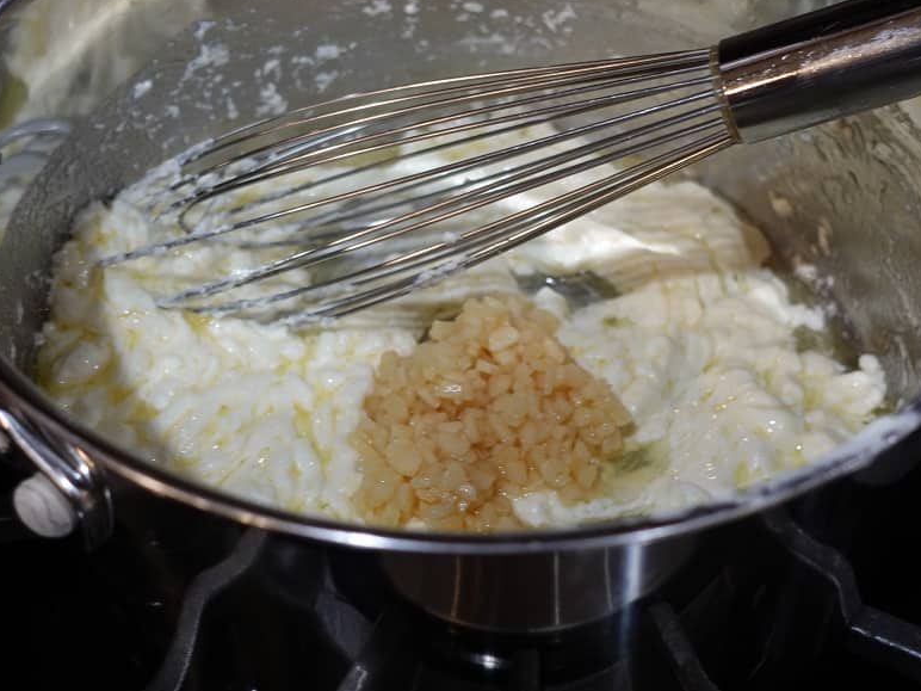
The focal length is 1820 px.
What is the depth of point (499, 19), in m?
0.42
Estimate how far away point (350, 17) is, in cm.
41.6
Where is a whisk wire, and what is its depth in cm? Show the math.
Pixel: (428, 179)
Opposite edges: (103, 261), (721, 98)
Apparent span = √((721 - 103)² + (261 - 98)²) = 639 px
True span ≈ 13.9 cm
Depth = focal length × true span / apparent span = 1820 × 13.9 / 639 = 39.6 cm
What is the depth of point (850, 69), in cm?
32.1
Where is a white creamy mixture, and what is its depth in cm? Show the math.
Pixel: (313, 384)
Opposite edges: (43, 356), (873, 362)
Apparent span = √((873 - 43)² + (362 - 356)²) = 830 px
True span ≈ 17.8 cm
Depth = focal length × true span / apparent span = 1820 × 17.8 / 830 = 39.0 cm
